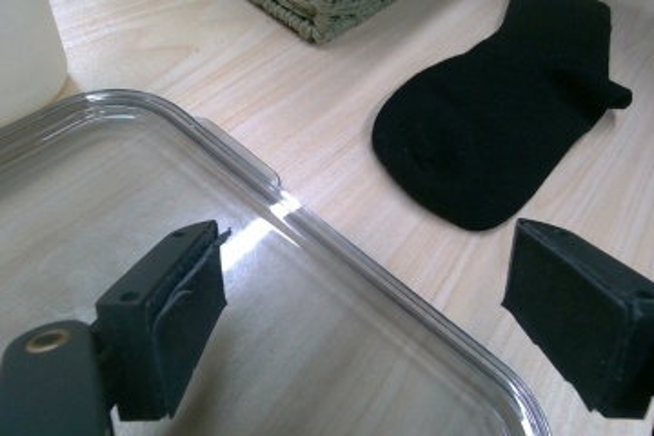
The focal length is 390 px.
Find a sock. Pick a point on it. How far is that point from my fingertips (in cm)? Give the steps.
Where the fingertips would meet: pixel (363, 240), depth ≈ 11.2 cm
Sock: pixel (478, 128), depth ≈ 19.3 cm
Forward = object depth − fingertip depth = 19.3 − 11.2 = 8.1 cm
Right of the fingertips ≈ 6.4 cm
Down from the fingertips ≈ -5.0 cm
Total distance = √(forward² + right² + down²) = √(8.1² + 6.4² + (-5.0)²) = 11.5 cm
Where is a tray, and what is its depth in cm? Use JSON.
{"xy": [336, 358], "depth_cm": 12.4}
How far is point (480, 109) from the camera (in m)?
0.200
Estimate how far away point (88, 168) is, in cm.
13.6
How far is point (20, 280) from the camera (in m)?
0.113
